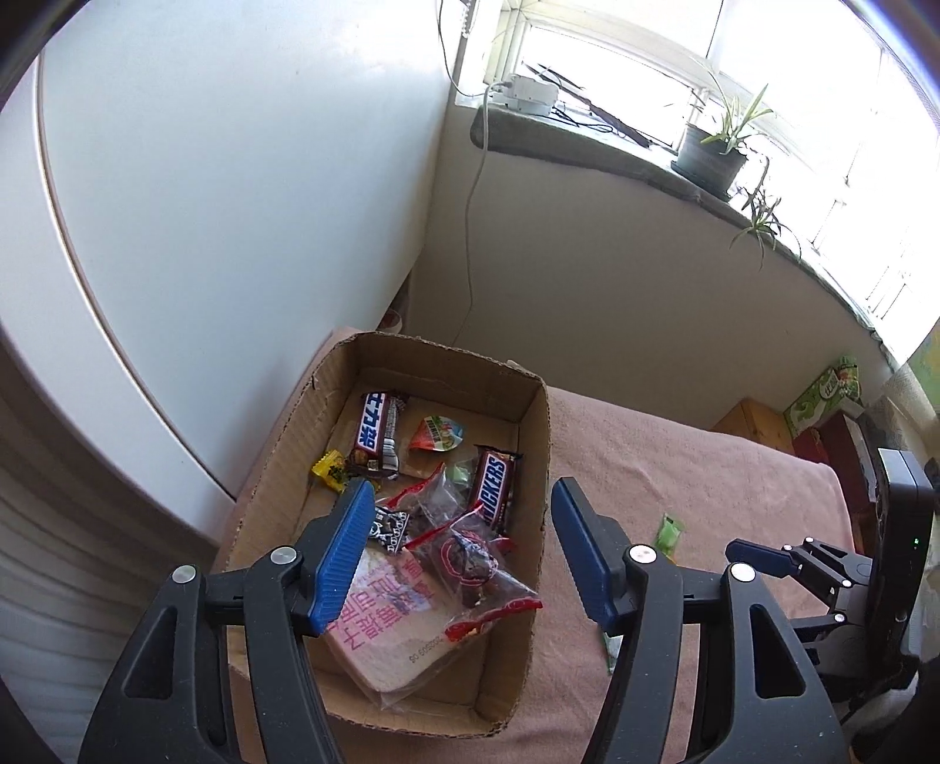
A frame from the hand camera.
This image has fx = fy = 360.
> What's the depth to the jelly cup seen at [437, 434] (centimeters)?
That's 27.5 centimeters.
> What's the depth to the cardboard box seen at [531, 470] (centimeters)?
That's 25.8 centimeters.
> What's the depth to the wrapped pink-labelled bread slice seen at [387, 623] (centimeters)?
That's 16.7 centimeters.
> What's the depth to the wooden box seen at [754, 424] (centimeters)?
That's 76.8 centimeters.
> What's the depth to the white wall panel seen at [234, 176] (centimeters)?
That's 14.5 centimeters.
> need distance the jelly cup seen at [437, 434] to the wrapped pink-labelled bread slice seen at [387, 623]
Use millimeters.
Around 146 millimeters.
